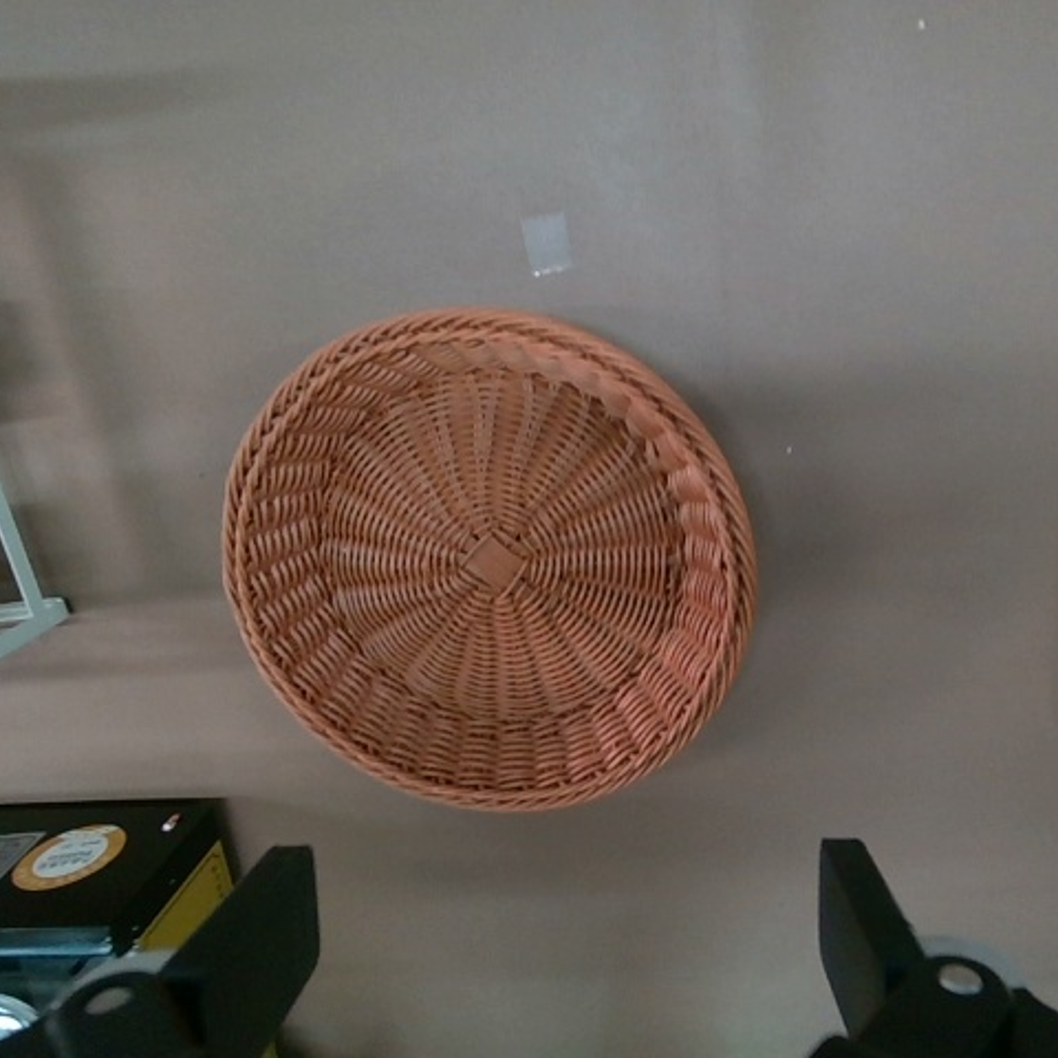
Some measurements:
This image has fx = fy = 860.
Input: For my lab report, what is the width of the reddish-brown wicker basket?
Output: 11.4 in
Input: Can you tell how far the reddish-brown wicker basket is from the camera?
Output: 20.0 in
